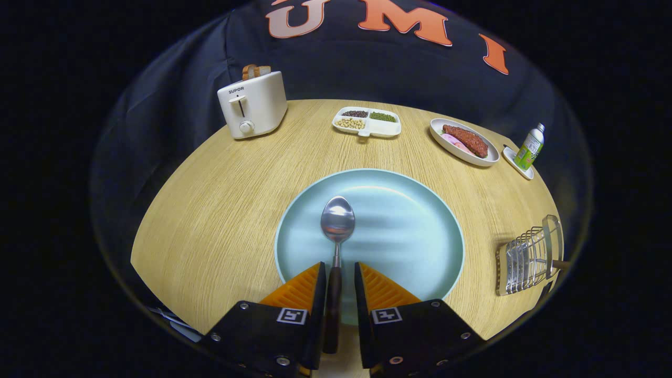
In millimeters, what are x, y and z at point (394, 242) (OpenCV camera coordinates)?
(61, 59, 179)

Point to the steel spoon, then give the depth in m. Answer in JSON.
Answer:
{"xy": [337, 223], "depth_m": 0.186}

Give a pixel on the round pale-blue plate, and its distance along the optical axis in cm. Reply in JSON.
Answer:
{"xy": [420, 231], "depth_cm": 18.6}

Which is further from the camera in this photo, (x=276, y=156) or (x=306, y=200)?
(x=276, y=156)

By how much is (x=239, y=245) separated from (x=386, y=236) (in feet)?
0.57

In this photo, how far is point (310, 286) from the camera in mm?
104

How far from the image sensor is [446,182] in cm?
25.1

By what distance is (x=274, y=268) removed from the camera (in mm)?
162

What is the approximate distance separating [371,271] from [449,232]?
0.12 metres

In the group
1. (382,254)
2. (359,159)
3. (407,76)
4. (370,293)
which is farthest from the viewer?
(407,76)

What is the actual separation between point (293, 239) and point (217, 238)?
11.2 centimetres

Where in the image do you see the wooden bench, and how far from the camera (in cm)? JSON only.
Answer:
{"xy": [220, 210], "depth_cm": 21.0}

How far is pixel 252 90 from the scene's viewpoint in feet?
0.80

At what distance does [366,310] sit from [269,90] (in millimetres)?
413

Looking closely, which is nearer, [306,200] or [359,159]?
[306,200]

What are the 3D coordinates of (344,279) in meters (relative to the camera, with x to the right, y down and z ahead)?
(0.004, 0.094, 0.152)

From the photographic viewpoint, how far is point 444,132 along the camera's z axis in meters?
0.36

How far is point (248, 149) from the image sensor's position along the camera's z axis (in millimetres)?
317

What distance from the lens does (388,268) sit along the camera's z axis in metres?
0.16

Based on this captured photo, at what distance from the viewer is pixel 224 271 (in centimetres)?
15.0
